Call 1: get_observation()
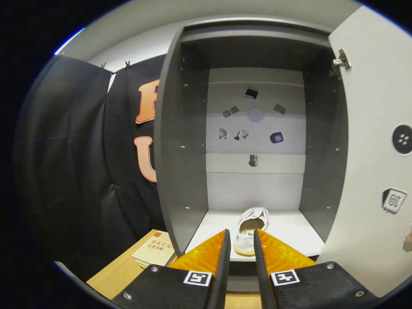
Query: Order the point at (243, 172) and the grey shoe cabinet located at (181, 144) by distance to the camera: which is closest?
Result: the grey shoe cabinet located at (181, 144)
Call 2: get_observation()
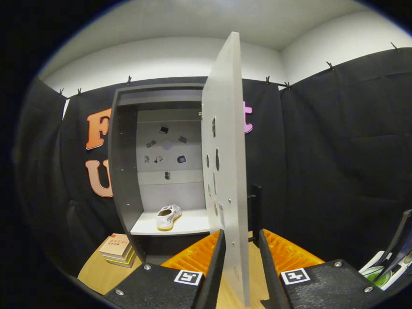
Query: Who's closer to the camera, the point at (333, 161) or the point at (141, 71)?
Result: the point at (333, 161)
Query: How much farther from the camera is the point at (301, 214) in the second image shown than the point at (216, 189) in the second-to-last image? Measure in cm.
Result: 44.4 centimeters
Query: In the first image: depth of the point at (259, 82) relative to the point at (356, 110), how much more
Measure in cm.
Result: 31.1 centimeters
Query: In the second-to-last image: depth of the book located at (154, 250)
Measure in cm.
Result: 50.4 centimeters
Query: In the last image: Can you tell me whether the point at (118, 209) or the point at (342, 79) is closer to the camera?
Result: the point at (118, 209)
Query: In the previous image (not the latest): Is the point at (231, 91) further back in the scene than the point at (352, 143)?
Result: yep
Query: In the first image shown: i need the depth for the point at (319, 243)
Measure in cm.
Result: 23.3 centimeters
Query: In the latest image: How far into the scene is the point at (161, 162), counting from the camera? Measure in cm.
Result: 76.1 centimeters
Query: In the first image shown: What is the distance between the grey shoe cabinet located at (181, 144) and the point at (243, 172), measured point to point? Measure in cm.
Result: 23.8 centimeters
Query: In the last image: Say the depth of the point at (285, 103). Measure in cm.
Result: 109.4 centimeters
